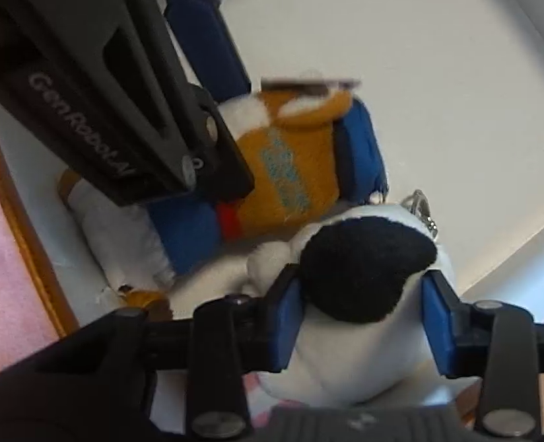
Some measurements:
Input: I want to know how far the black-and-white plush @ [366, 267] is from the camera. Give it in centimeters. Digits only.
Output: 13.5
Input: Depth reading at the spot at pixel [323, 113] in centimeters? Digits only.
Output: 17.7
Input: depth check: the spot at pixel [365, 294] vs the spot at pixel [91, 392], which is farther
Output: spot at pixel [365, 294]
